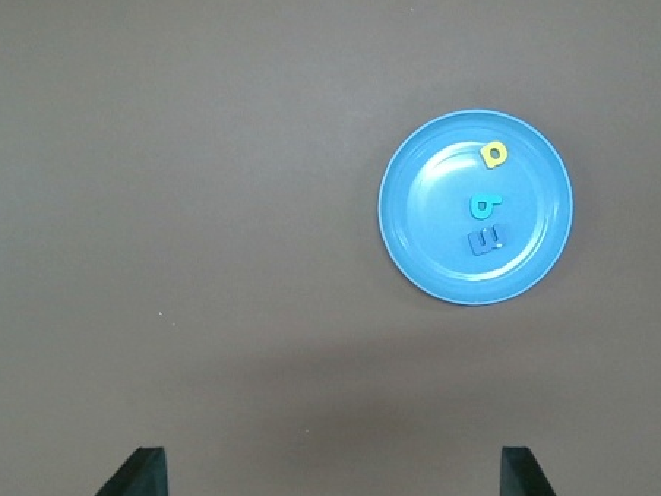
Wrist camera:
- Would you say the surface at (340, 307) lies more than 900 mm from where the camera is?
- no
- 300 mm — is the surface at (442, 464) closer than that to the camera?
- no
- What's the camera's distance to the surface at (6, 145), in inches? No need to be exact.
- That's 24 in.
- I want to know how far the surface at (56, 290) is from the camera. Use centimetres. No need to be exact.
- Looks like 62 cm.
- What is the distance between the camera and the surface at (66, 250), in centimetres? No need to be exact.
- The surface at (66, 250) sits about 62 cm away.
